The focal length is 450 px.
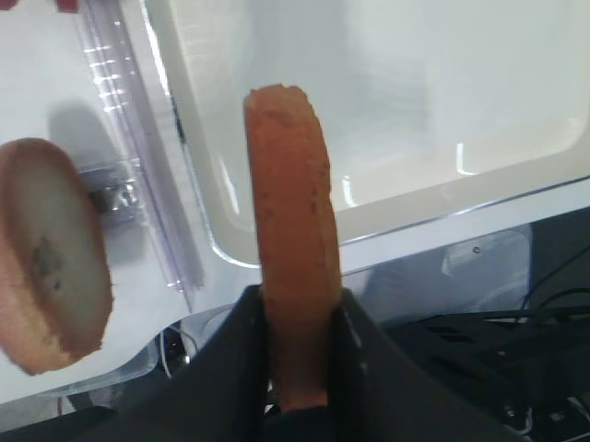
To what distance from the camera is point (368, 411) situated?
0.07 metres

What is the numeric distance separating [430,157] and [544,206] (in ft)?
0.30

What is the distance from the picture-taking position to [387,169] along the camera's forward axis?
27.0 centimetres

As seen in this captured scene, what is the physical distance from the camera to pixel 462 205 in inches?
10.52

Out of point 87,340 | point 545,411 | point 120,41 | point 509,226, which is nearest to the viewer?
point 87,340

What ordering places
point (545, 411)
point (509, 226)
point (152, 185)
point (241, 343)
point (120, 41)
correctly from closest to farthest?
point (241, 343) → point (120, 41) → point (152, 185) → point (509, 226) → point (545, 411)

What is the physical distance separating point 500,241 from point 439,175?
0.36 m

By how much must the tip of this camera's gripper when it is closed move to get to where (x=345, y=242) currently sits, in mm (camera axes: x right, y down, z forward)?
(27, -4, 133)

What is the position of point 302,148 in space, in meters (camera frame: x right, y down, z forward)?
(0.001, -0.011, 0.095)

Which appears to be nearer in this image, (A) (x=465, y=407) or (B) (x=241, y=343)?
(A) (x=465, y=407)

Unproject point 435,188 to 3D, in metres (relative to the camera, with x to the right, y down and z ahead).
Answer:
(0.086, -0.007, 0.280)

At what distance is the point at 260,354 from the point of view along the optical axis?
9.6cm

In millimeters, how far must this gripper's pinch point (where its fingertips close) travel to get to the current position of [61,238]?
116

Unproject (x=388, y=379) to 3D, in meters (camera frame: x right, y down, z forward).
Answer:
(0.015, 0.030, 0.075)

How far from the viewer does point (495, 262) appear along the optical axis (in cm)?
59.9

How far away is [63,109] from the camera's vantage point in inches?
8.74

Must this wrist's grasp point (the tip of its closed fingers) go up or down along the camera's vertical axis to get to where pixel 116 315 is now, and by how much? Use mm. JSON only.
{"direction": "down", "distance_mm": 40}

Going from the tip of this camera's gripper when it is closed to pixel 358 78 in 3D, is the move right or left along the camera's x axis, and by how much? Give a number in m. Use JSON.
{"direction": "right", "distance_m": 0.033}

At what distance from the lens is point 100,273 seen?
0.22 meters

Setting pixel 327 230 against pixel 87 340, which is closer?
pixel 327 230

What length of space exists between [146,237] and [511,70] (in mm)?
230

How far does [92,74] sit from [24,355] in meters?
0.13

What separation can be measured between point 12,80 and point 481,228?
27.9 centimetres

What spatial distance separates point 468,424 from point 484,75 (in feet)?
0.79

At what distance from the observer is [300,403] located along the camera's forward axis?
0.11 m

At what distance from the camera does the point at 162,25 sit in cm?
21.2

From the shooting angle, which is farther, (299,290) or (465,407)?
(299,290)
